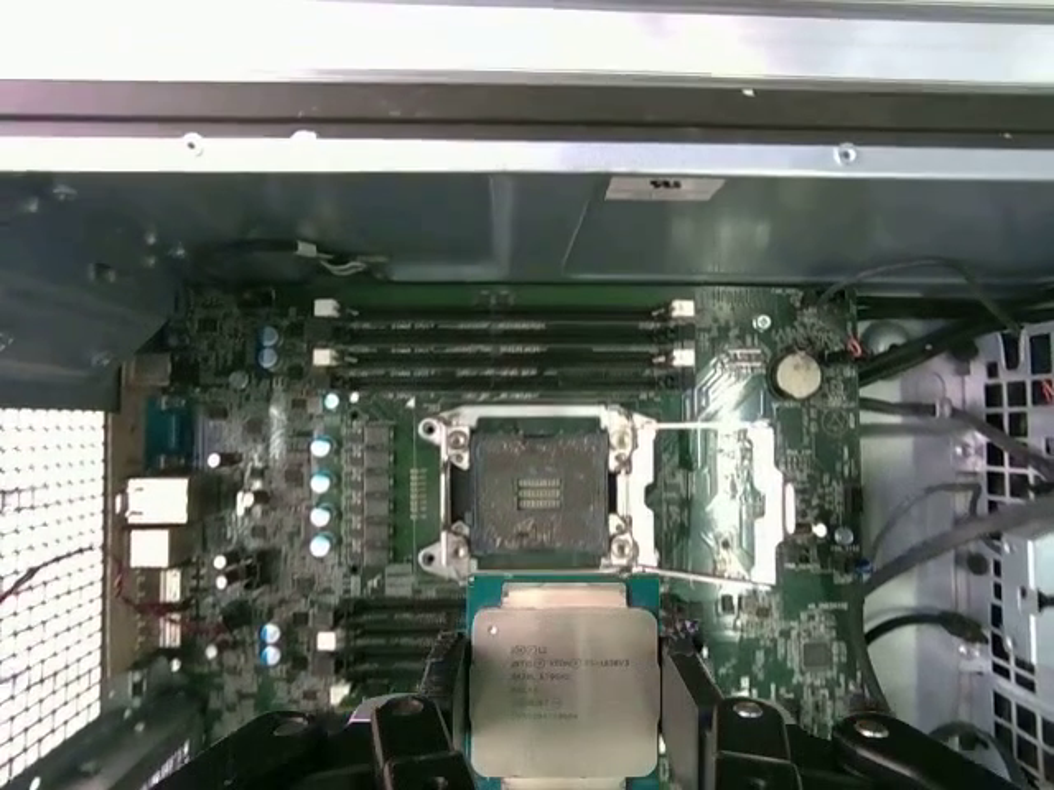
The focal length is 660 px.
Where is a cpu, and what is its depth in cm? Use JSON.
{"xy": [562, 682], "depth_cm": 14.8}
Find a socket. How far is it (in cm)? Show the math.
Pixel: (532, 494)
Edge pixels: (443, 492), (644, 492)
Apparent size = 644 - 443 = 201 px
True size: about 8.5 cm
Distance = focal length * true size / apparent size = 660 * 8.5 / 201 = 27.9 cm
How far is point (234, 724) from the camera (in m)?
0.275
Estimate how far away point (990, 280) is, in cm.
27.8
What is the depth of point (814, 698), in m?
0.284
